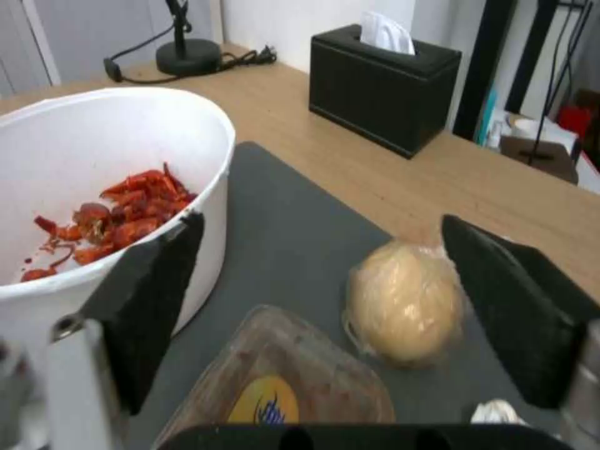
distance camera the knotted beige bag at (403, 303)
20.9 centimetres.

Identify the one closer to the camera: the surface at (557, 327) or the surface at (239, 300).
The surface at (557, 327).

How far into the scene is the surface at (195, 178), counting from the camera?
32.4 centimetres.

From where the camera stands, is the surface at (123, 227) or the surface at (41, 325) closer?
The surface at (41, 325).

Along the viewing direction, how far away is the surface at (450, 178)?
40.9 centimetres.

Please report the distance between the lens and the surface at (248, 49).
81.7 centimetres.

